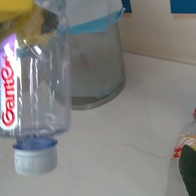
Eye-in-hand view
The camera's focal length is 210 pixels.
lateral delta fingertips to the red-capped bottle at (195, 135)
[A] left 178 mm
[B] right 178 mm
Answer: [B] right 178 mm
Is the red-capped bottle at (195, 135) beyond where the jaws end up after a 370 mm advance along their pointing direction?
[A] Yes
[B] No
Answer: [B] No
